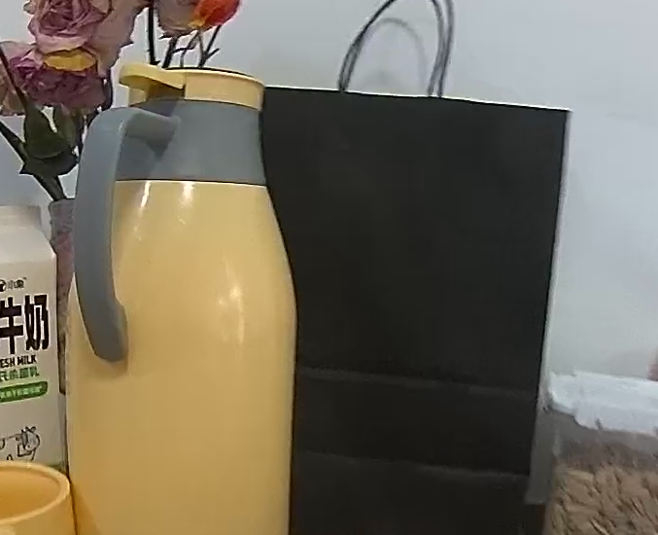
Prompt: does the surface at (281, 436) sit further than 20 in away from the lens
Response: No

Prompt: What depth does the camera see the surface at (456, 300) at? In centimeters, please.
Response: Maybe 50.1 cm.

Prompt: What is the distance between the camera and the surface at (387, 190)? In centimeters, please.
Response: I'd say 51.0 cm.

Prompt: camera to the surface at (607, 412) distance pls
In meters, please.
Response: Approximately 0.468 m.

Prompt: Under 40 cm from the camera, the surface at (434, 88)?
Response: No

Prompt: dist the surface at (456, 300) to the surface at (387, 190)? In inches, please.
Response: The distance is about 3.6 in.

